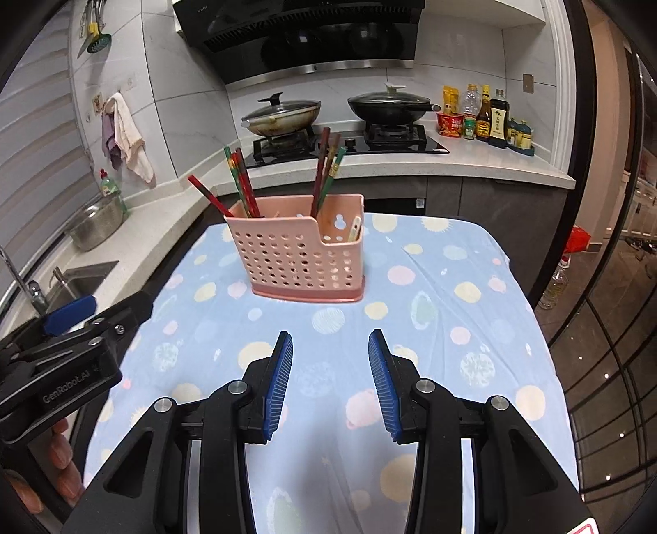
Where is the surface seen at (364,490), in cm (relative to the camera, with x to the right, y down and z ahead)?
(3.4, 21.2, 18.4)

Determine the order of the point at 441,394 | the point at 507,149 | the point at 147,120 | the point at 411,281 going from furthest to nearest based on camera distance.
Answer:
the point at 507,149 → the point at 147,120 → the point at 411,281 → the point at 441,394

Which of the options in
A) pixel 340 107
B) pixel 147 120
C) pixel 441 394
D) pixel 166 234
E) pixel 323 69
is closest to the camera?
pixel 441 394

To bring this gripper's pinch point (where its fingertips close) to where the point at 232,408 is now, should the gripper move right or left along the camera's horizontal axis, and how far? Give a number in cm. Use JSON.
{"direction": "left", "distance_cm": 3.2}

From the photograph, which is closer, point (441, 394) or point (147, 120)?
point (441, 394)

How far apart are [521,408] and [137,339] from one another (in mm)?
594

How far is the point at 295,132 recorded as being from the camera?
88.4 centimetres

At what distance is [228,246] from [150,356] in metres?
0.292

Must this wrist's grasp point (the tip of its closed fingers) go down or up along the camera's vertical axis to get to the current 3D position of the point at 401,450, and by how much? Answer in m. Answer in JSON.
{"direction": "down", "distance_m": 0.144}

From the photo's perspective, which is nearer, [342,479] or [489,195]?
[342,479]

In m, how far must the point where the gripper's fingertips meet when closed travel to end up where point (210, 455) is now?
0.087

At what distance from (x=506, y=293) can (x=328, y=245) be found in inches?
11.83

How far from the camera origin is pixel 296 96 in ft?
3.282

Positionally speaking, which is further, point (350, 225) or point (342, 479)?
point (350, 225)

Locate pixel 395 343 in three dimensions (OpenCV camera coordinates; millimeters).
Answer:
(84, 87, 313)

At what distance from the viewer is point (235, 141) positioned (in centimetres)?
111.3

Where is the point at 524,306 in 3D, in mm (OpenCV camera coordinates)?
(313, 48, 320)

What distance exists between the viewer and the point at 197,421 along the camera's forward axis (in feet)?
0.214

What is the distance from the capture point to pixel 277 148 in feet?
2.926

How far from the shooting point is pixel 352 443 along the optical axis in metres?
0.225

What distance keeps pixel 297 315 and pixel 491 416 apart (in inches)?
12.84

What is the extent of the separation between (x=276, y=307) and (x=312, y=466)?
0.784 ft

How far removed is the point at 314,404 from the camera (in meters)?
0.265

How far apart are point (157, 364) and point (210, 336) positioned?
0.105 meters

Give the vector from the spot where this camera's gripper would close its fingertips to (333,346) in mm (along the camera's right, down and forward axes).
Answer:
(3, 55, 193)

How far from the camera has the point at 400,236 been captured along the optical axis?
48.1 cm

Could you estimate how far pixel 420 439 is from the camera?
0.063 metres
